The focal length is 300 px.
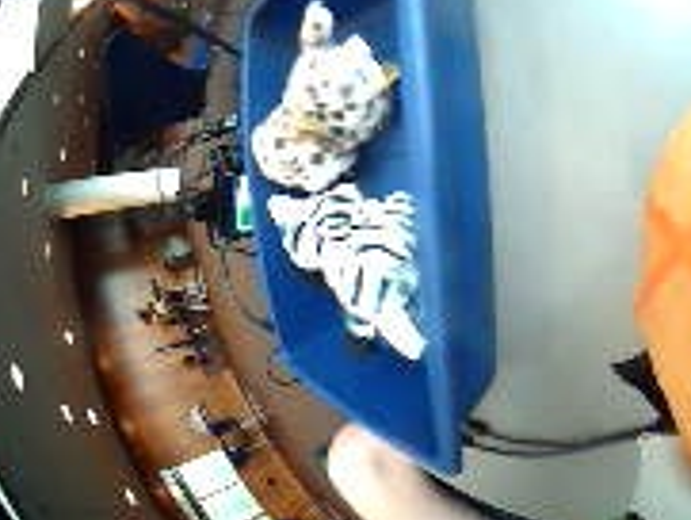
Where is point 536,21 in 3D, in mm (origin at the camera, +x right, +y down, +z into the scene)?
(127, -152, 126)

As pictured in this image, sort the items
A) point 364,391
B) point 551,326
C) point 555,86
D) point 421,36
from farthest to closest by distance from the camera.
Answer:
1. point 364,391
2. point 551,326
3. point 555,86
4. point 421,36

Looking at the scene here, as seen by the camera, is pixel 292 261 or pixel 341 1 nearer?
pixel 341 1

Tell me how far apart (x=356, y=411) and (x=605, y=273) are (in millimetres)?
219

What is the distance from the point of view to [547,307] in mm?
192

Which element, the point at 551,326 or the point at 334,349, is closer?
the point at 551,326

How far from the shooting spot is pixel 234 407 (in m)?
4.241

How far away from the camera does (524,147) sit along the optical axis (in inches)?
6.61

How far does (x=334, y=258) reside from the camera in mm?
225

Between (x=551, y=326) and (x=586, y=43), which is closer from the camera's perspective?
(x=586, y=43)

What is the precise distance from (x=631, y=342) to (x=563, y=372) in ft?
0.198

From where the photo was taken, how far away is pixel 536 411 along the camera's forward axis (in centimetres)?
22.3

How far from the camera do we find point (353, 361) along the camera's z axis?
32.3 cm

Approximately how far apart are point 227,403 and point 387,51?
502.4cm

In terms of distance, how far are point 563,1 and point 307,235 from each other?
0.264m

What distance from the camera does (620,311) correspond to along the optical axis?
14.9 cm

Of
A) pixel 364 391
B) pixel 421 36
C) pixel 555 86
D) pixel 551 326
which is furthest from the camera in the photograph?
pixel 364 391

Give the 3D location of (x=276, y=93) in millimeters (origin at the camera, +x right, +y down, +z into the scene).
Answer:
(-80, -175, 285)

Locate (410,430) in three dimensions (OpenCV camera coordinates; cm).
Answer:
(4.5, 13.5, 22.0)

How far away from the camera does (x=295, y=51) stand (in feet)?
0.907

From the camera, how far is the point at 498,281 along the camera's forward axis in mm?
215

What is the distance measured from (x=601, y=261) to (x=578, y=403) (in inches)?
4.94

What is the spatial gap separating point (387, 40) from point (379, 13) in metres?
0.034
